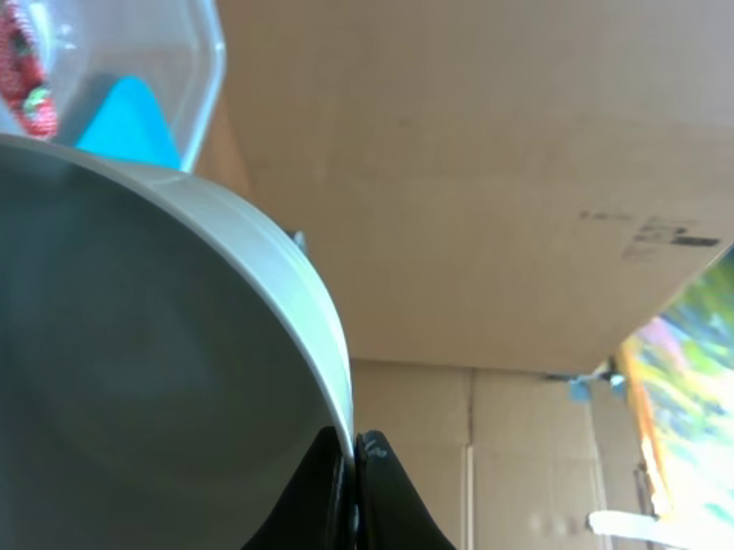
What's the camera depth reading for point (x=431, y=300), in cm?
Answer: Approximately 103.0cm.
does the camera sit more than 25cm from point (x=124, y=520)
Answer: No.
Not the pixel distance, the real one: how far is point (x=710, y=318) from point (x=168, y=427), in cm?
Answer: Approximately 172.8cm.
Do you think point (x=710, y=318) or point (x=181, y=405) is closer to the camera?
Answer: Point (x=181, y=405).
If you measured straight from point (x=181, y=405) to point (x=431, y=300) with a ruler, what would you get, in cm?
Answer: Approximately 90.8cm.
the depth at point (x=168, y=427), in cm?
Answer: Approximately 14.2cm.
